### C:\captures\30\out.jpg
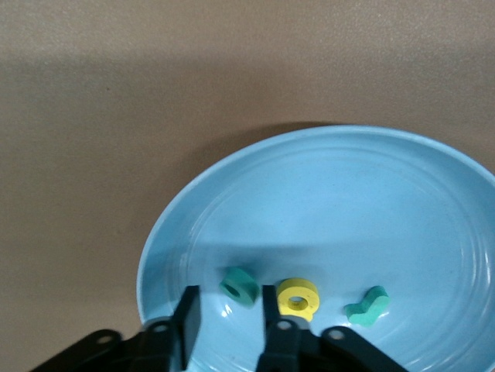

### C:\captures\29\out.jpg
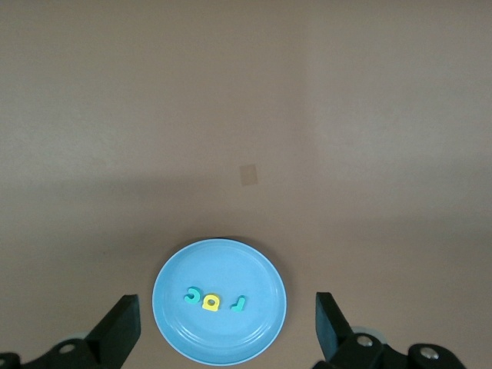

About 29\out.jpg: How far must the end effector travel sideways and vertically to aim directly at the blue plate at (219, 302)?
left by 3.4 cm and down by 13.7 cm
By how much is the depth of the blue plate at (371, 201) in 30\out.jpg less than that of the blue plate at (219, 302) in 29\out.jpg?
30.1 cm
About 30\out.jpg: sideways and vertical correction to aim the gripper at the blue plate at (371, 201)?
right by 7.2 cm and up by 5.7 cm
